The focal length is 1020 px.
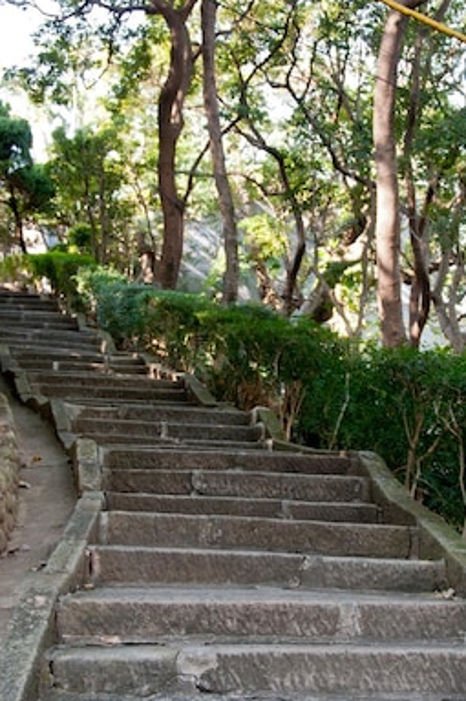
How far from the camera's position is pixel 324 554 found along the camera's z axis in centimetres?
653

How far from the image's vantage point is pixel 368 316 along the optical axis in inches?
1009

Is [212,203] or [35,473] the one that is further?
[212,203]

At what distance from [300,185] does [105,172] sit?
8.54 metres

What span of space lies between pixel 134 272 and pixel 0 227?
487 centimetres

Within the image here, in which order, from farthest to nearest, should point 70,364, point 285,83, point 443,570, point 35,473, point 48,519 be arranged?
point 285,83 > point 70,364 > point 35,473 > point 48,519 > point 443,570

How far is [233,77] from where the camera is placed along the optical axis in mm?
20438

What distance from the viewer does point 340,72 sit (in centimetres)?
1738

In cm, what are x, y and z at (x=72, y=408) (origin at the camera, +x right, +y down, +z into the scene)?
(-162, 58, 1037)

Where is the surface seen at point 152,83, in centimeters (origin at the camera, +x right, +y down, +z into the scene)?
(-200, -667, 2527)

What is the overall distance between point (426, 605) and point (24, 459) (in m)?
4.77

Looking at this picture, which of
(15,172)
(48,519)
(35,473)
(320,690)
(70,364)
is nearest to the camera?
(320,690)

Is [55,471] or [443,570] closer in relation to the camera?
[443,570]

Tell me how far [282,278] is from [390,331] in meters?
18.0

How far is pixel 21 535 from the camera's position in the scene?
6916 mm

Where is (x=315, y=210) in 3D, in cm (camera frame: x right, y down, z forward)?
(166, -282, 2036)

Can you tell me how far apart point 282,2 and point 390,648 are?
625 inches

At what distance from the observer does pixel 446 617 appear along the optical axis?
5.17m

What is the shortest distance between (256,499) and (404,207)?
30.3 ft

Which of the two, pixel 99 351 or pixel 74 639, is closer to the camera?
pixel 74 639

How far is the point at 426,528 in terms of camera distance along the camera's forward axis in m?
6.33

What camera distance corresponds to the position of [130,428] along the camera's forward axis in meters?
9.84

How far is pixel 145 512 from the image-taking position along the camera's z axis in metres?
6.91
